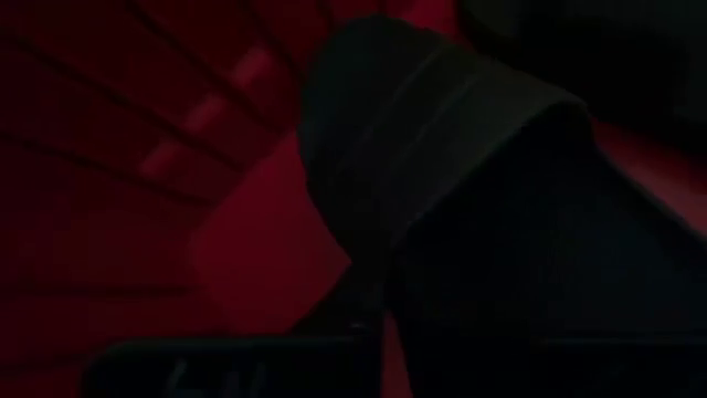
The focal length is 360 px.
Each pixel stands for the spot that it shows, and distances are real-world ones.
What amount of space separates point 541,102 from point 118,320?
6.25 inches

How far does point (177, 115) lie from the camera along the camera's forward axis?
6.15 inches

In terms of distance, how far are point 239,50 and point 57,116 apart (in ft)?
0.236

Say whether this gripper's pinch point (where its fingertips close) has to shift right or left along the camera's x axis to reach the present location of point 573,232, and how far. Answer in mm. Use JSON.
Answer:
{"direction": "right", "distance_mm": 61}

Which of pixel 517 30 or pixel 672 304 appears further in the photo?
pixel 517 30

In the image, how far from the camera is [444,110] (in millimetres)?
102

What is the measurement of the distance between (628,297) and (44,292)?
0.618 ft

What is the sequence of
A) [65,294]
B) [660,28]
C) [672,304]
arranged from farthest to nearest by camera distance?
[660,28] → [65,294] → [672,304]

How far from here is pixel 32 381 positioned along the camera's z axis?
0.324 feet

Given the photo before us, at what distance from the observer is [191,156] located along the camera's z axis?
0.566 feet

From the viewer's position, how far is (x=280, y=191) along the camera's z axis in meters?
0.178

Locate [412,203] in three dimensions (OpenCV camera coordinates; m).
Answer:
(0.015, 0.000, 0.098)

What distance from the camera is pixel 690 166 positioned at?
144 mm

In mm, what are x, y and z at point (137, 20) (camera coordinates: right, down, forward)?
(-75, -63, 122)

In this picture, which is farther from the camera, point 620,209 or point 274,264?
point 274,264

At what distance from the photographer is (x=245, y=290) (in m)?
0.168

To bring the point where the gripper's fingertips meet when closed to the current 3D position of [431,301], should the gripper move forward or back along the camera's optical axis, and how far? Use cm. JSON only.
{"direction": "back", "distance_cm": 3.9}

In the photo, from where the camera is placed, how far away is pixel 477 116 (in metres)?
0.097

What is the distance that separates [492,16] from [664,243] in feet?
0.406

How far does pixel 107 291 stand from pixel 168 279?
0.029 metres

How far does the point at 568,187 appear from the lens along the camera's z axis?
0.388 feet

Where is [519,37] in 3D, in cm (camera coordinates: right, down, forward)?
(7.6, -7.7, 16.5)

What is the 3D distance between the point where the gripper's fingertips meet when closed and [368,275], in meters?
0.029

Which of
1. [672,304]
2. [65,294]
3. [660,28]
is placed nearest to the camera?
[672,304]

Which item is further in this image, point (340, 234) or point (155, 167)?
point (155, 167)

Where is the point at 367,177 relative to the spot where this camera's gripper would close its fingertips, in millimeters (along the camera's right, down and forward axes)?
(-7, -27, 2)

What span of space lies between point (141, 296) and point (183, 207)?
49 millimetres
